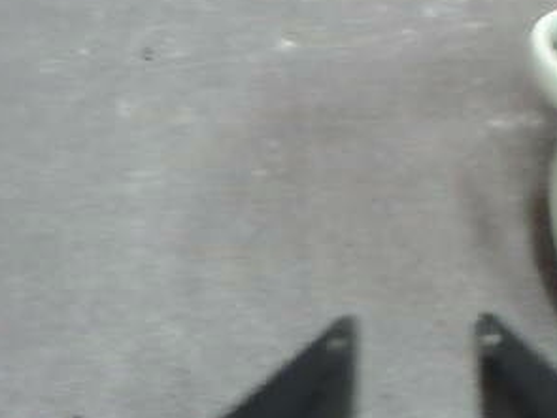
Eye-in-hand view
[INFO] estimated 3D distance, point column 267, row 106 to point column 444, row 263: 14 centimetres
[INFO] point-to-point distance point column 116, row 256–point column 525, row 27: 30 centimetres
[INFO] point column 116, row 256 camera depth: 36 centimetres
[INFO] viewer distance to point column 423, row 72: 48 centimetres
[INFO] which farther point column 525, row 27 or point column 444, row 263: point column 525, row 27
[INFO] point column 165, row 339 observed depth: 32 centimetres
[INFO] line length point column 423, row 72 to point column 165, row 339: 23 centimetres
